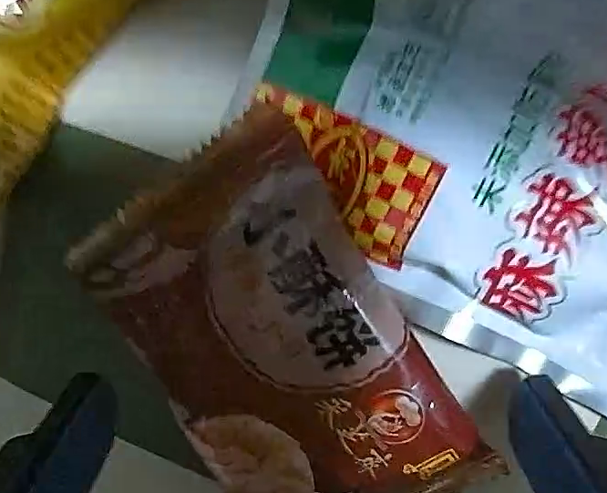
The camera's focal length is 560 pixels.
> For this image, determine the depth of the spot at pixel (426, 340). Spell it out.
four inches
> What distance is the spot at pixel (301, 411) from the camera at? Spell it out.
four inches
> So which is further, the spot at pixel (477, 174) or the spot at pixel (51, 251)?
the spot at pixel (51, 251)
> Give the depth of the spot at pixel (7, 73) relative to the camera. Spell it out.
five inches
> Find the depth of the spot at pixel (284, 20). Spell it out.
four inches
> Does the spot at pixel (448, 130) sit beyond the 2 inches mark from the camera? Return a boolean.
true
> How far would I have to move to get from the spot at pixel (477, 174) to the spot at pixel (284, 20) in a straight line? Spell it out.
two inches
